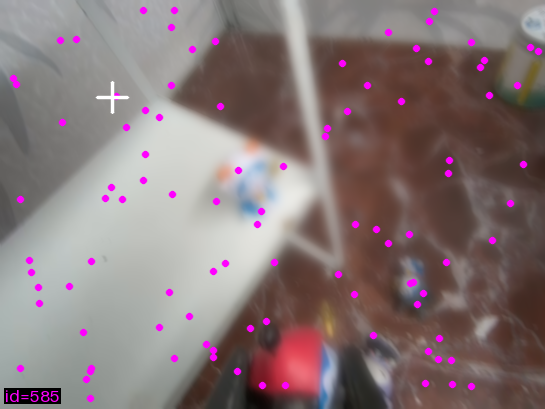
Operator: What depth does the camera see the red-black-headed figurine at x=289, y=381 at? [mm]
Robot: approximately 79 millimetres
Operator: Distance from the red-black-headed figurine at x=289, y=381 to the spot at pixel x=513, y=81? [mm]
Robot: approximately 460 millimetres
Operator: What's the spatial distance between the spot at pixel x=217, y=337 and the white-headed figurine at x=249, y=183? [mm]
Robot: approximately 86 millimetres
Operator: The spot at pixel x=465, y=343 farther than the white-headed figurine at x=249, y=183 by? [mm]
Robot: approximately 96 millimetres
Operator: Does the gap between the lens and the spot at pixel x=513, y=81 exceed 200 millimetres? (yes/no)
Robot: yes
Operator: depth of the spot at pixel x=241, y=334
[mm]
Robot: approximately 339 millimetres
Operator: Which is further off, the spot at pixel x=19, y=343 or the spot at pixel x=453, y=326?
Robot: the spot at pixel x=453, y=326
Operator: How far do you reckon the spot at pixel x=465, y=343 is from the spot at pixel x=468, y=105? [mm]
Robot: approximately 299 millimetres
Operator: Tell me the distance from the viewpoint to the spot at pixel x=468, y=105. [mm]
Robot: approximately 398 millimetres
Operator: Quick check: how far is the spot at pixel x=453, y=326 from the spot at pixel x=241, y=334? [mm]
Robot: approximately 217 millimetres
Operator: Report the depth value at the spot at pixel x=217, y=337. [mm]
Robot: approximately 183 millimetres
